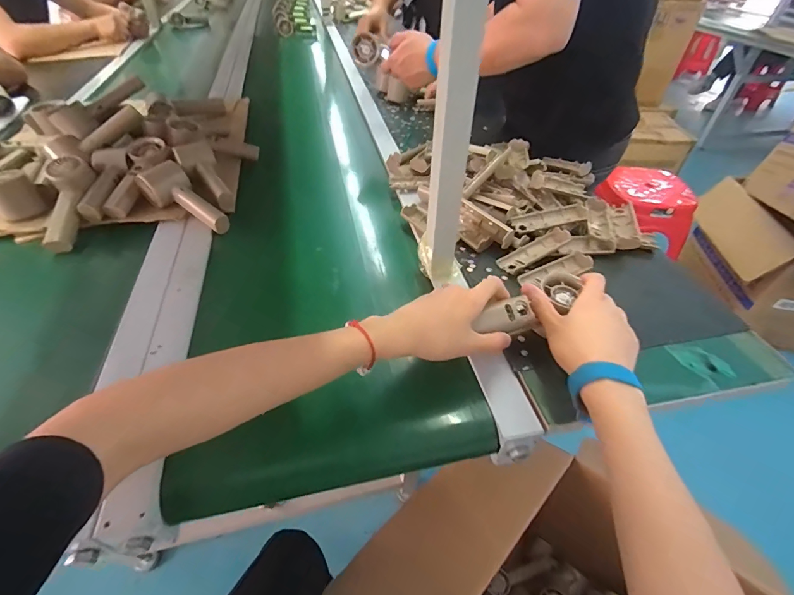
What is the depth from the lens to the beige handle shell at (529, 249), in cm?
52.0
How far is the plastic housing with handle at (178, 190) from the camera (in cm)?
59.8
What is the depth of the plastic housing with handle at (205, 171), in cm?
63.6
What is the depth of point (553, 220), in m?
0.557
